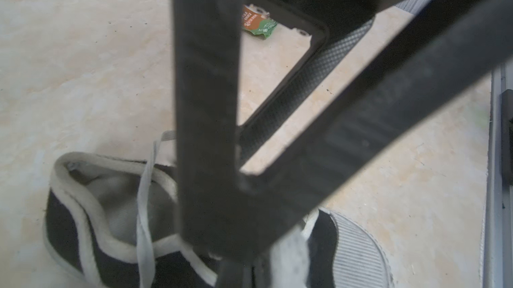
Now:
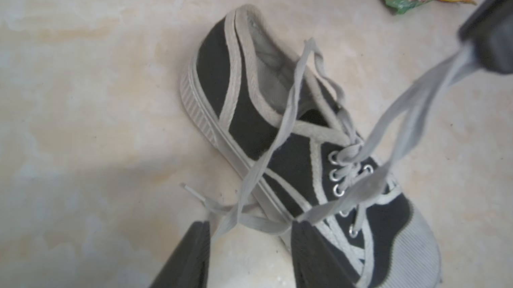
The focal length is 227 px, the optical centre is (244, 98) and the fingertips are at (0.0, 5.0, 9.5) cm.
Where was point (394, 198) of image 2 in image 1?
[313, 226]
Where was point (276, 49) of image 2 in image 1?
[119, 172]
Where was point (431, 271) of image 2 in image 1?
[379, 276]
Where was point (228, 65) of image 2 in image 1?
[73, 223]
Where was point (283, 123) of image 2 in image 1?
[139, 256]
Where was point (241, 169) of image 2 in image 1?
out of view
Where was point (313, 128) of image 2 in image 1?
[177, 240]
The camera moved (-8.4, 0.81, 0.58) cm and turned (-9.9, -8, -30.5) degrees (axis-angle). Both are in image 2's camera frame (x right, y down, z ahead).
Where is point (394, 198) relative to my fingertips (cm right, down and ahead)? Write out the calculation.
Match in image 1: (313, 226)
Lens distortion: small
Corrected for the turn = (313, 226) rotated by (9.9, 8, 30.5) degrees = (278, 206)
Disparity in x = 278 - 394 = -116 px
Pixels from centre = 278 - 244 = 34 px
Depth = (focal length · move right - pixels from centre · move ahead) / disparity = (227 · (-8.4) - 34 · 0.58) / (-116) = (-1906.8 - 19.72) / (-116) = -1926.52 / (-116) = 16.6 cm
Right of the camera ≈ 10.9 cm
Down from the camera ≈ 6.9 cm
From the fingertips = (right, down, depth) - fingertips = (10.9, 6.9, 16.6) - (0.0, 5.0, 9.5) = (10.9, 1.9, 7.1) cm
Between the fingers? no
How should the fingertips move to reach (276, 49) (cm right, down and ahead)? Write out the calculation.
Match in image 1: (119, 172)
Lens distortion: small
Corrected for the turn = (119, 172) rotated by (9.9, 8, 30.5) degrees = (150, 70)
Disparity in x = 150 - 276 = -126 px
Pixels from centre = 150 - 244 = -94 px
Depth = (focal length · move right - pixels from centre · move ahead) / disparity = (227 · (-8.4) - (-94) · 0.58) / (-126) = (-1906.8 - (-54.52)) / (-126) = -1852.28 / (-126) = 14.7 cm
Right of the camera ≈ 2.1 cm
Down from the camera ≈ -3.0 cm
From the fingertips = (right, down, depth) - fingertips = (2.1, -3.0, 14.7) - (0.0, 5.0, 9.5) = (2.1, -8.0, 5.2) cm
Between the fingers? no
